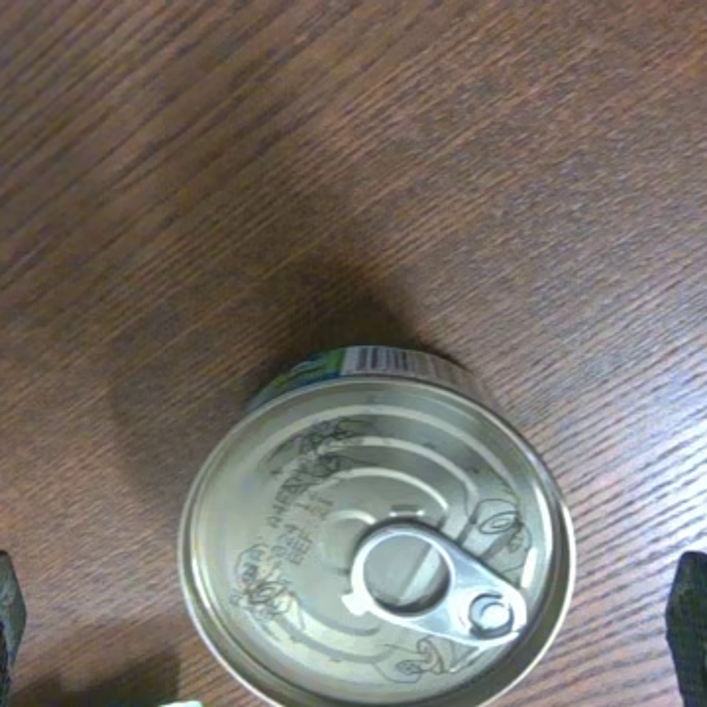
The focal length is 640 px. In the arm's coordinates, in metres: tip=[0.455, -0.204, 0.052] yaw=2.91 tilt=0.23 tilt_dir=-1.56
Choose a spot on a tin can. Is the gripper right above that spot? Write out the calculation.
Tin can: at (378, 541)
Spot straight below the gripper: (355, 507)
Gap right in the picture ≈ 0.005 m
Gap up in the picture ≈ -0.006 m
Picture right, in the arm's axes = (cos(yaw), sin(yaw)) = (cos(2.91), sin(2.91)) = (-0.973, 0.230)
Picture up, in the arm's axes = (-sin(yaw), cos(yaw)) = (-0.230, -0.973)
Move = gap right · picture right + gap up · picture up = 0.005 · (-0.973, 0.230) + (-0.006) · (-0.230, -0.973) = (-0.003, 0.007) m
Goal = tip + move = (0.455, -0.204) + (-0.003, 0.007) = (0.452, -0.197) m
Length of the move = √((-0.003)² + 0.007²) = 0.008 m
Lined up (within 0.02 m)? 0.008 < 0.02, so yes
